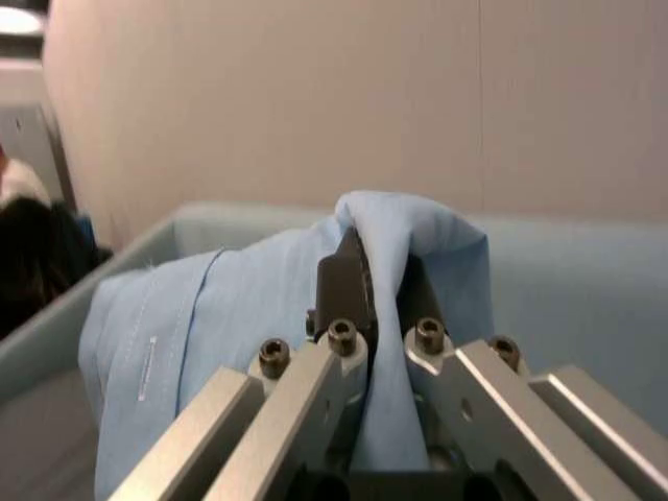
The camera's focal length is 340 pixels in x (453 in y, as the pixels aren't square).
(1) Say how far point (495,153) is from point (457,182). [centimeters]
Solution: 7.2 cm
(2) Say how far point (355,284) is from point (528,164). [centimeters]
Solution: 50.6 cm
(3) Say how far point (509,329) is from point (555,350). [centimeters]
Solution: 5.1 cm
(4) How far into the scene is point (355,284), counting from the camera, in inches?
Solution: 4.5 in
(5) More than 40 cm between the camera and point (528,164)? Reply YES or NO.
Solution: YES
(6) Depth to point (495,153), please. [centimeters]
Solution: 54.6 cm
